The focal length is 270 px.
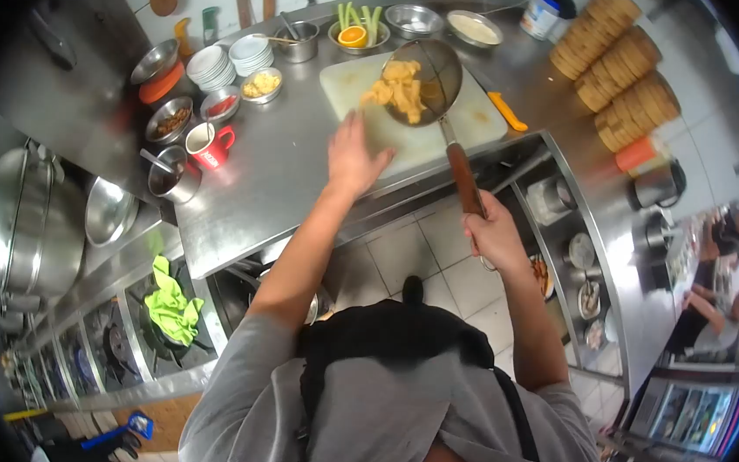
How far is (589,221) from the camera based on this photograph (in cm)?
61.1

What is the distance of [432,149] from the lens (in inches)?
20.86

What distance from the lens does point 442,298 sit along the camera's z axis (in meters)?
1.32

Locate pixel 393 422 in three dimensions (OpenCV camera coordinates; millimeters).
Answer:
(18, 151, 171)

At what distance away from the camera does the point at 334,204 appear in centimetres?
41.1

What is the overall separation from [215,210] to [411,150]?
0.45 metres

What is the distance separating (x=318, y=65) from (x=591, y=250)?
1188 mm

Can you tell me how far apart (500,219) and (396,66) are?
1.257 feet

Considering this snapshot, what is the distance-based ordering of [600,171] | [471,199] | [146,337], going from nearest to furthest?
[471,199] < [146,337] < [600,171]

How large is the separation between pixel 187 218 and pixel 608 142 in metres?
1.31

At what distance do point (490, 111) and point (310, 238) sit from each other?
0.53 m

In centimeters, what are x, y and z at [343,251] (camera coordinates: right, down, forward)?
(-13.8, 10.8, 141.0)

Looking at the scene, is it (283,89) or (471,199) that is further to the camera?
(283,89)

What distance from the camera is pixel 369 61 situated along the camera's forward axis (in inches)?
22.76

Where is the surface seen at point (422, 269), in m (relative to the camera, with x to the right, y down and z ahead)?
(0.275, 0.198, 1.363)

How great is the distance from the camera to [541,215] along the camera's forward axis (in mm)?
886

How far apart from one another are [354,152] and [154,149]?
49.0cm

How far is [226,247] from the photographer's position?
50.9cm

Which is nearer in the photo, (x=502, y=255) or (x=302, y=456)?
(x=302, y=456)

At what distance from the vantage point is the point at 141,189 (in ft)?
1.42

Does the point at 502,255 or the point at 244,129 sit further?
the point at 244,129

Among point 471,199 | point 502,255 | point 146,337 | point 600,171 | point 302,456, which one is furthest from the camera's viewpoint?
point 600,171

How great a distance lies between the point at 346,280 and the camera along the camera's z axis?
4.483 ft
